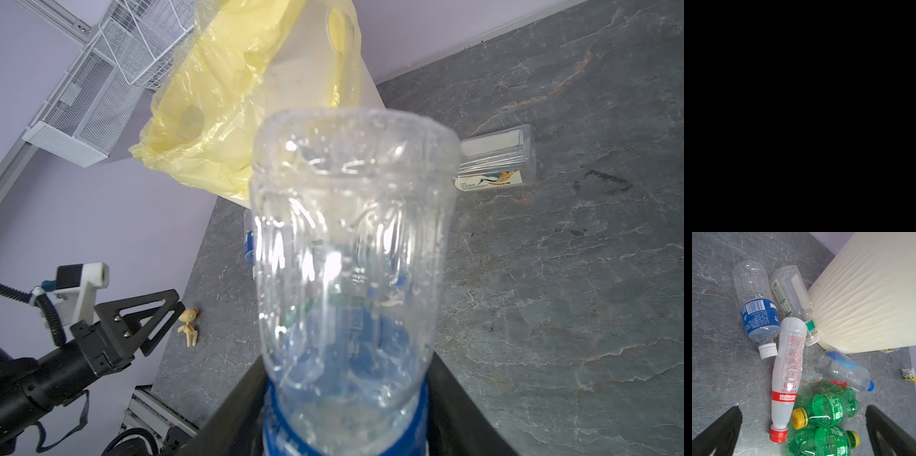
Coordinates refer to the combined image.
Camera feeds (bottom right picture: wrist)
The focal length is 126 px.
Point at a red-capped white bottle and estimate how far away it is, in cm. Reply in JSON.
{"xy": [788, 371], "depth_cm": 22.0}
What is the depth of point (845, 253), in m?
0.223
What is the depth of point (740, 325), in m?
0.244
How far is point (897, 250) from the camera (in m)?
0.149
